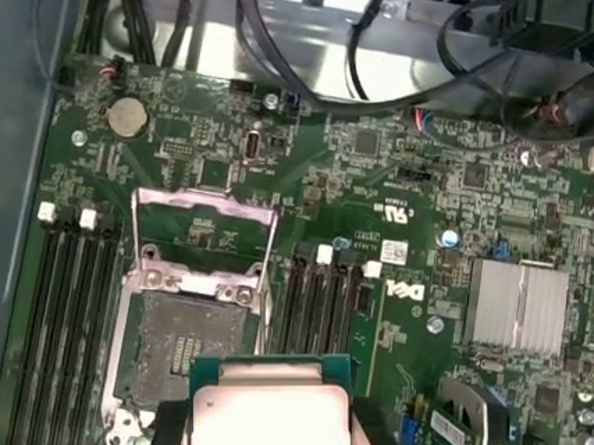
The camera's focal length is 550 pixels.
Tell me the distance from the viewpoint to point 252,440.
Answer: 5.9 in
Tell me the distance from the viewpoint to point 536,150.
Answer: 11.7 in
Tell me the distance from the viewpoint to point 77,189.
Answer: 10.7 in
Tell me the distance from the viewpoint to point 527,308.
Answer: 11.2 in
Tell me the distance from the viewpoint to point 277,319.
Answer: 11.0 in
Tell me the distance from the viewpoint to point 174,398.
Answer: 10.6 in
